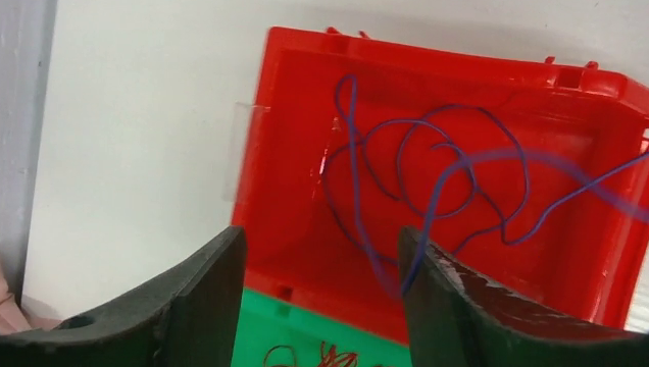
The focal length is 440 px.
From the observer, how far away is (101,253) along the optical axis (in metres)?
0.34

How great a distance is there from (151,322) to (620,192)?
0.19m

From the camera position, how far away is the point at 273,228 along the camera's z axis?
226 mm

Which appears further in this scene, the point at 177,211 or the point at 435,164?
the point at 177,211

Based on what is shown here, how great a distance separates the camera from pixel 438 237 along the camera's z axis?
0.819ft

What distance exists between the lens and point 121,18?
317mm

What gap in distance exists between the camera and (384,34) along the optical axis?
0.831 ft

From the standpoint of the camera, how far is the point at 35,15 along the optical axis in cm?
34.9

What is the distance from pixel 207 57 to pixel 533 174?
215mm

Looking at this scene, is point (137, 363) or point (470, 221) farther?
point (470, 221)

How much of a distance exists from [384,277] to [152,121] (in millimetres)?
199

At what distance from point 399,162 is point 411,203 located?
24 millimetres

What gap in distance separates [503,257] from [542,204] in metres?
0.04

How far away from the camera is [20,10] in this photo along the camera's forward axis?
1.133 feet

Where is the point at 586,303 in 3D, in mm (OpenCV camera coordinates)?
(112, 51, 188)

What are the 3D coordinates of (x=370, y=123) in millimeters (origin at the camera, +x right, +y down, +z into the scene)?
(27, -35, 258)

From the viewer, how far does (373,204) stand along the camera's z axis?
261 millimetres

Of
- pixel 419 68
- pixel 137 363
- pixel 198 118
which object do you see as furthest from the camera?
pixel 198 118

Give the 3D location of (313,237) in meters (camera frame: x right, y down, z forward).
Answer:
(-0.006, 0.032, 0.264)

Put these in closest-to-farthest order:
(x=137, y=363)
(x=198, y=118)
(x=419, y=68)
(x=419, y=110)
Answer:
(x=137, y=363)
(x=419, y=68)
(x=419, y=110)
(x=198, y=118)

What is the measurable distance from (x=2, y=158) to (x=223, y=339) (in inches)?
13.85

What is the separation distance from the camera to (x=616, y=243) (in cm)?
18.2

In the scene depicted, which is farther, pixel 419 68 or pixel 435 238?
pixel 435 238
